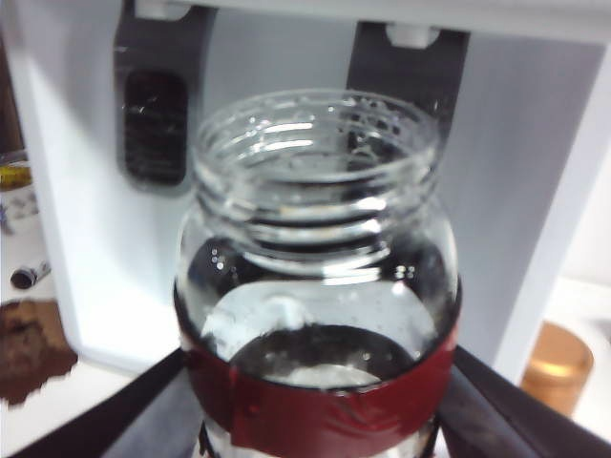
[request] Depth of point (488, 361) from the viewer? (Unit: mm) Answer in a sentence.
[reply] Seen from the camera, point (488, 361) lies at a depth of 202 mm.
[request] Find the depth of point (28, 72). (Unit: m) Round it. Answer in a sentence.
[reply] The distance between the lens and point (28, 72) is 0.20 m.
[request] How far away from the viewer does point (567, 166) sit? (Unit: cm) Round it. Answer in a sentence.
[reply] The estimated depth of point (567, 166) from the camera is 16 cm.
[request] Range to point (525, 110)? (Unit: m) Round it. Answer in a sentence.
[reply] The z-distance from the camera to point (525, 110) is 0.16 m.
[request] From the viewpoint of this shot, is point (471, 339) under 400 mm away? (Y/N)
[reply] Y
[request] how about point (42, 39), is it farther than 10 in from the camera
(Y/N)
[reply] N
